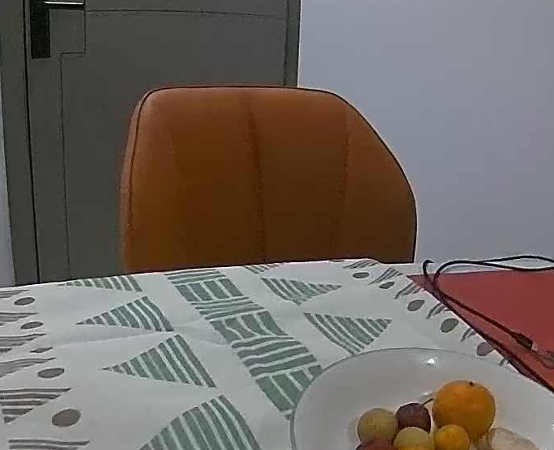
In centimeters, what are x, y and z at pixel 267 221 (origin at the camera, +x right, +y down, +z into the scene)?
(-1.4, -0.6, 91.2)

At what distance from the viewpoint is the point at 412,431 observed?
0.336 m

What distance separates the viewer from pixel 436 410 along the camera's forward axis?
371 mm

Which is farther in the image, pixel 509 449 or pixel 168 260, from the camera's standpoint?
pixel 168 260

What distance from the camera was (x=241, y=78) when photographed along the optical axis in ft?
5.936

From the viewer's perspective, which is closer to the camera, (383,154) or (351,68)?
(383,154)

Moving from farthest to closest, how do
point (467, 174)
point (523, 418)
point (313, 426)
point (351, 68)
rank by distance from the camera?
point (351, 68), point (467, 174), point (523, 418), point (313, 426)

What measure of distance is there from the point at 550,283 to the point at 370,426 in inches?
18.00

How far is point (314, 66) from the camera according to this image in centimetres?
177.9

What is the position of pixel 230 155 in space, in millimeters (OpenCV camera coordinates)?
(-65, -100, 864)

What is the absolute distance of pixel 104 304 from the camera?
505 mm

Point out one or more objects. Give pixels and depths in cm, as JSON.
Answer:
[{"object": "orange chair", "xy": [266, 176], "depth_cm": 90.7}, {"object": "white plate", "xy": [334, 396], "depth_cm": 36.2}, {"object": "table", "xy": [18, 380], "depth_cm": 36.7}]

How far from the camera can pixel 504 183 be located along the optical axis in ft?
3.761

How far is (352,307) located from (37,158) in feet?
4.354

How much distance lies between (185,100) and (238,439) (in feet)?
1.934

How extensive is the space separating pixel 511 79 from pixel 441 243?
0.415 meters

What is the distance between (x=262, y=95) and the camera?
933mm

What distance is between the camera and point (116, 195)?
1740mm
